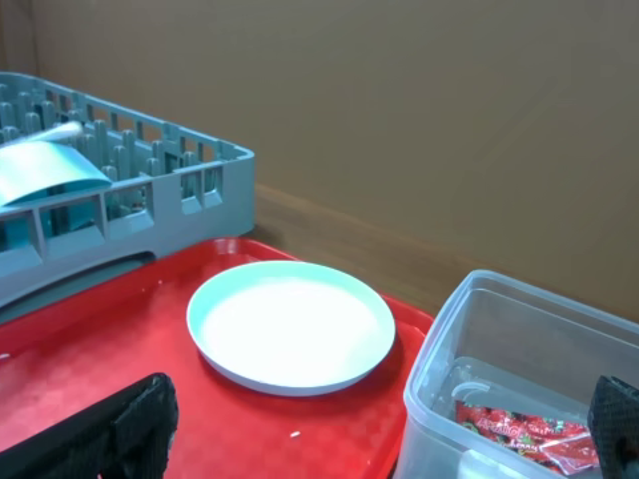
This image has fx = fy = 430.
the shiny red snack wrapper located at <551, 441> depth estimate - 32.1cm
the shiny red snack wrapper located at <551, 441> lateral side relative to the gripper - Right
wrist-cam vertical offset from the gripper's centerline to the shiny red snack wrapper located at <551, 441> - Down 20.1cm
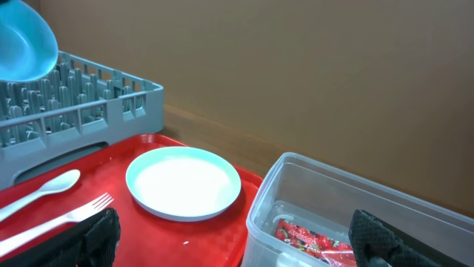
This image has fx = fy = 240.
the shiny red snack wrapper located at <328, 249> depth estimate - 31.9cm
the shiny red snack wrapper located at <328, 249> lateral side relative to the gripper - Right
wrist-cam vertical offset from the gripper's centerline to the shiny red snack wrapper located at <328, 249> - Down 20.3cm
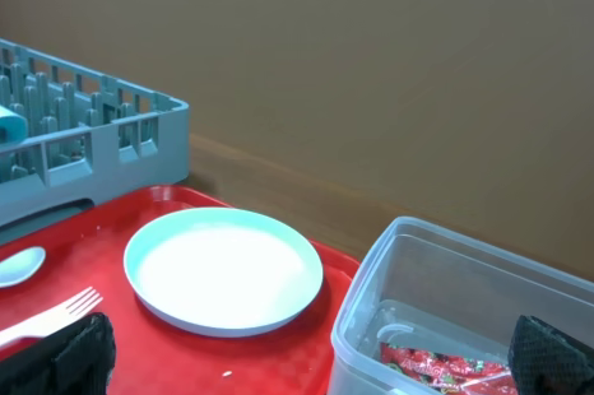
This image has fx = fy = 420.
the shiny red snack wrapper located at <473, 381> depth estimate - 31.9cm
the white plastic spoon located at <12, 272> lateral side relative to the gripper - Left
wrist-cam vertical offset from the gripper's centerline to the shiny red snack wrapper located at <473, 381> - Down 20.2cm
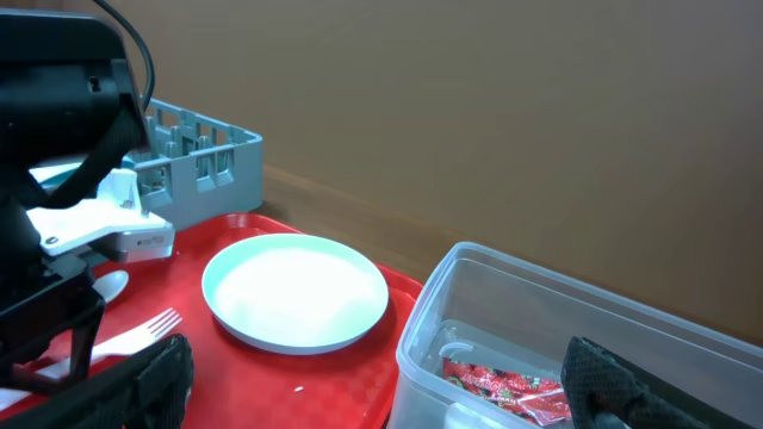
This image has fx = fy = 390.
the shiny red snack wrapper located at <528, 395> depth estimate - 32.2cm
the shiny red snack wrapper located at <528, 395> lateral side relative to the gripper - Right
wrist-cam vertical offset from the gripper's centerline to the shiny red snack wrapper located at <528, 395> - Down 20.1cm
